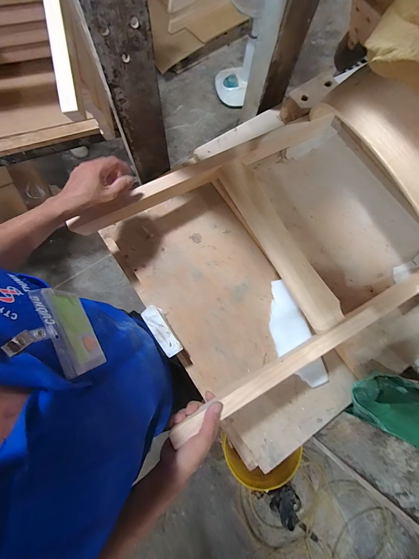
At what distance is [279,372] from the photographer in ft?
1.610

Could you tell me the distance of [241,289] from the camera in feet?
2.119

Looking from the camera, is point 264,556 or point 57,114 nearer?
point 57,114

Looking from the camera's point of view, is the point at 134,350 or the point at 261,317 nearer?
the point at 134,350

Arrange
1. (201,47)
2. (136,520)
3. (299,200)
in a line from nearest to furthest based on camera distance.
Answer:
(136,520) → (299,200) → (201,47)

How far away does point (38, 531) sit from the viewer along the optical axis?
7.55 inches

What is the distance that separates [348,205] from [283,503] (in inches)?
57.46

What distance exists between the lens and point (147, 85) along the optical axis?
0.487 m

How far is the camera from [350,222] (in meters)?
0.668

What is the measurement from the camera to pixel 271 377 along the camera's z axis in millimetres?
487

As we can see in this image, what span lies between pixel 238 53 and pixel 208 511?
2.957 meters

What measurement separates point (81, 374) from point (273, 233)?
47.8 cm

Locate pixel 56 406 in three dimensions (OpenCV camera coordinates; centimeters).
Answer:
(-13.5, 11.2, 22.4)

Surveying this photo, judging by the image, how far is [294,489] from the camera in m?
1.308

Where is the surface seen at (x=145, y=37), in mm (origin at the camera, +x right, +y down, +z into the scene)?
(-104, -394, 412)

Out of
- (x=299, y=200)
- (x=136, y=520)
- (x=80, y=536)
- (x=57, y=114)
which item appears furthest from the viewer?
(x=57, y=114)

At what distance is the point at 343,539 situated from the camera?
126.7cm

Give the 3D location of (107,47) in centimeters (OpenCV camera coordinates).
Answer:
(-15.9, -36.1, 39.4)

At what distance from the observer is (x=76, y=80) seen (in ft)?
1.774

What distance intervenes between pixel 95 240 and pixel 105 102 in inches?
37.13

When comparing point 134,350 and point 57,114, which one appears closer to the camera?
point 134,350

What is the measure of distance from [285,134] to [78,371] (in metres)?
0.681
